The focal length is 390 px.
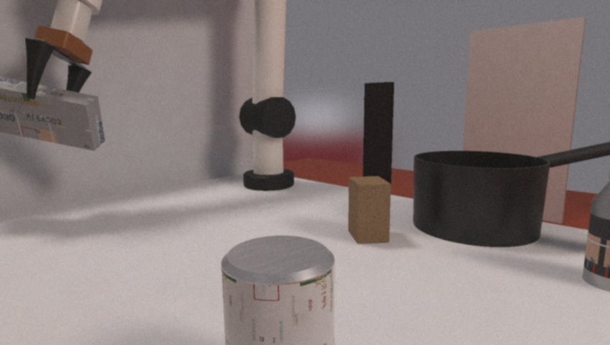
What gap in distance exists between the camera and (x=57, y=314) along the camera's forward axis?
1.276 feet

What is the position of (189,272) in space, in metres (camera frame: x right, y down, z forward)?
(-0.144, 0.124, 0.484)

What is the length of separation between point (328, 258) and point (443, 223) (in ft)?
1.275

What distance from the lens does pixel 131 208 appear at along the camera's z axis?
0.777 meters

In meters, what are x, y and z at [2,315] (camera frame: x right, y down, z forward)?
(-0.303, 0.143, 0.388)

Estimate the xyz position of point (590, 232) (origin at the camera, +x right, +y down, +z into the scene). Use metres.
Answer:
(0.324, 0.068, 0.441)

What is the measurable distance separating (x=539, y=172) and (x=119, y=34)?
858 mm

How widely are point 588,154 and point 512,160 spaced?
108 millimetres

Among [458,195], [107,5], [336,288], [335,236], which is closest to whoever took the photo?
[336,288]

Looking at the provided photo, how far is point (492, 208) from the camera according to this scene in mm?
545

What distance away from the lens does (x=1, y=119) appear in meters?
0.662

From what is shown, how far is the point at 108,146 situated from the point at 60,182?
12.0cm

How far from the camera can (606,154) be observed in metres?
0.633

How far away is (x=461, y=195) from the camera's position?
0.558 meters

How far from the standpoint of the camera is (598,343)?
334 millimetres

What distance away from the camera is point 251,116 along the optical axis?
916 millimetres

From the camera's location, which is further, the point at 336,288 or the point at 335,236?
the point at 335,236

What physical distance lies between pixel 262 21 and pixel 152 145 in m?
0.395

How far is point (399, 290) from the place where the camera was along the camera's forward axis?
0.433 meters

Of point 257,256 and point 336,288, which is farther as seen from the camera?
point 336,288

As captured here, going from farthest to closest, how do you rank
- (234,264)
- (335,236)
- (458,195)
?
(335,236)
(458,195)
(234,264)

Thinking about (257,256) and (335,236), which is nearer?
(257,256)

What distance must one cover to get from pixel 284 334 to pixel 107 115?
795 millimetres
